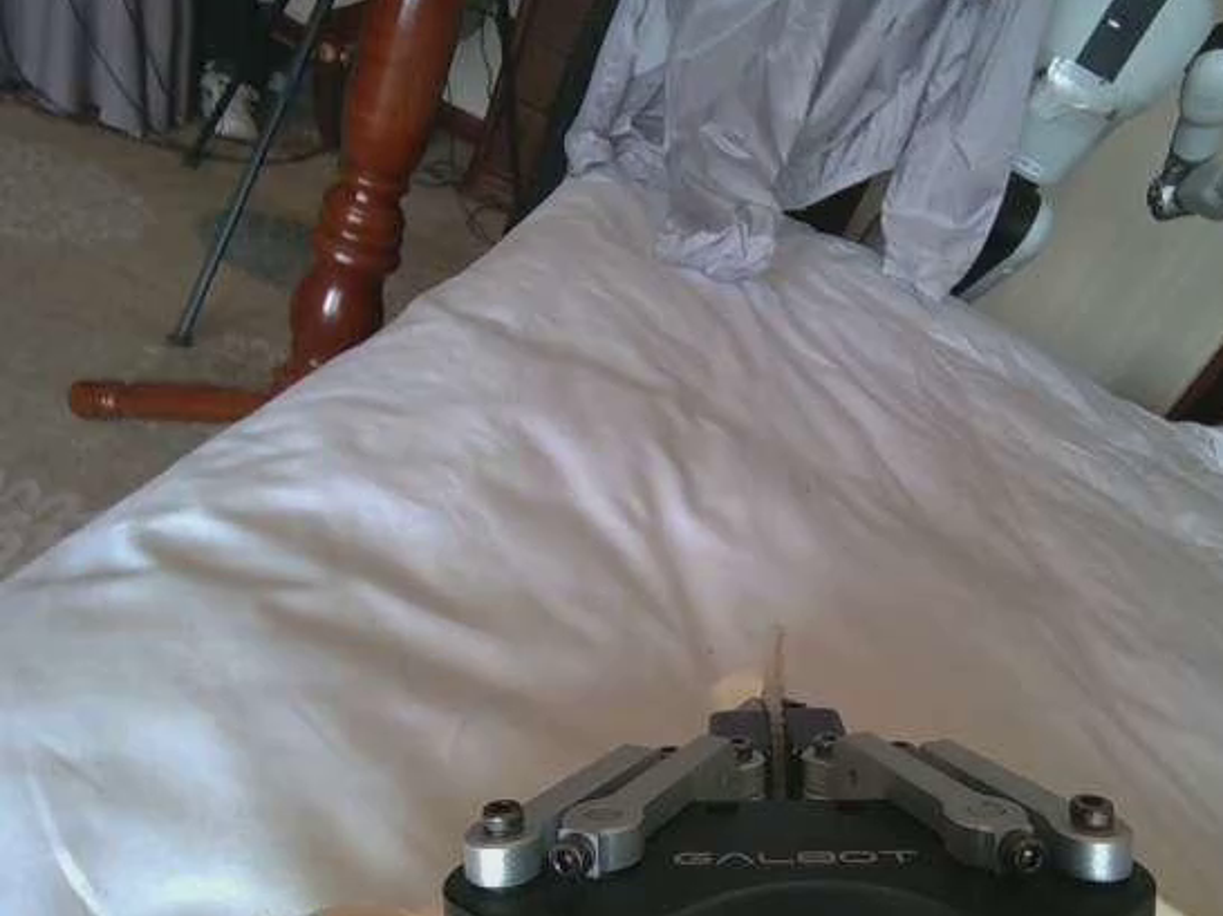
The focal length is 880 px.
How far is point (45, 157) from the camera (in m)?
1.773
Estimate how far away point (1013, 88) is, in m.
1.184
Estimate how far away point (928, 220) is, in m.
1.284
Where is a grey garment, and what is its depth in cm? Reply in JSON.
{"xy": [753, 95], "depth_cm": 107.7}
